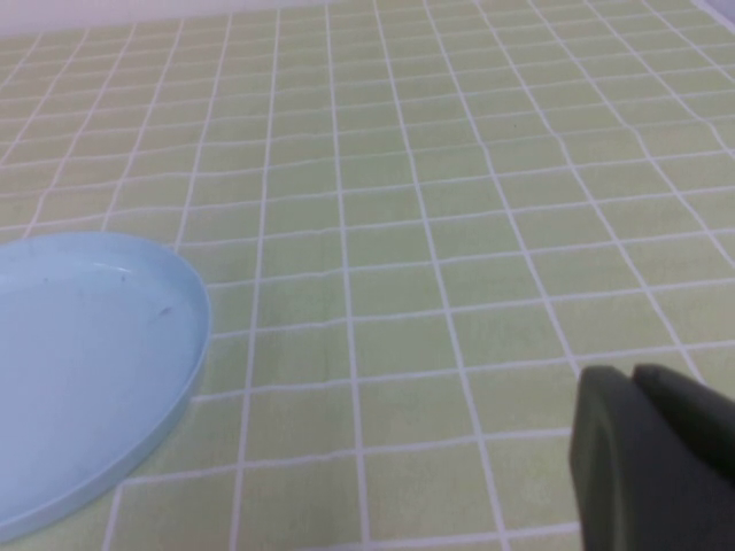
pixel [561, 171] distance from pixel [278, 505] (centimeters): 28.2
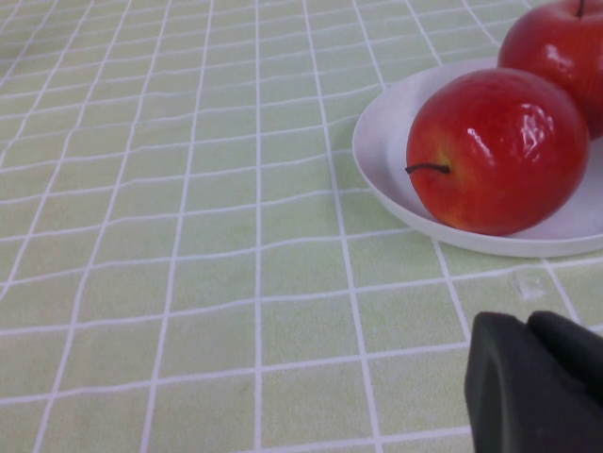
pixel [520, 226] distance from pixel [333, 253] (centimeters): 9.6
